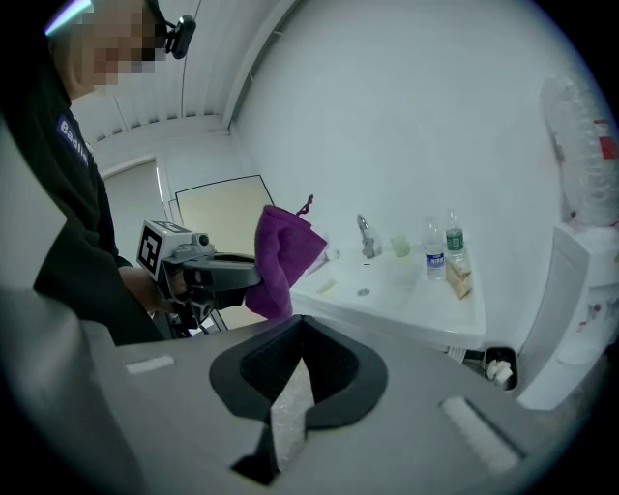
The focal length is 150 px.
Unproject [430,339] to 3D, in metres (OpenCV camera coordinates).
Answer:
(0.287, 0.224, 0.245)

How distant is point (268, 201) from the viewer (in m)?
1.528

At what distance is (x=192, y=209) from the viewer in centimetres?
112.3

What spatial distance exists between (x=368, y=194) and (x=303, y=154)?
23.00 inches

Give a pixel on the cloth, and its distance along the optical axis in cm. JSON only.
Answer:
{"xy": [283, 254], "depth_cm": 14.3}

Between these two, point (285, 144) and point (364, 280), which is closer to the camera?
point (364, 280)

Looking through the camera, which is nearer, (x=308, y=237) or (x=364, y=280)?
(x=308, y=237)

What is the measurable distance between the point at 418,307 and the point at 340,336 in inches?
16.83

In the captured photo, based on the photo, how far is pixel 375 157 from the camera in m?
0.644

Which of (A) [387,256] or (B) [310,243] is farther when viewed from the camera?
(A) [387,256]

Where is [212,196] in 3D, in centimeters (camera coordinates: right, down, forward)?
(-92.5, -46.1, 124.0)

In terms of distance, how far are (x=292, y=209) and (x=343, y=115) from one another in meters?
0.853

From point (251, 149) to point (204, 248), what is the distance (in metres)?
1.790

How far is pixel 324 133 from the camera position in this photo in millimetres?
795

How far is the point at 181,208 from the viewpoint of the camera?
106.8cm

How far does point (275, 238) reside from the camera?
0.395ft

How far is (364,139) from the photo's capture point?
25.46 inches

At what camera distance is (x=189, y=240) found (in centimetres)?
18.2
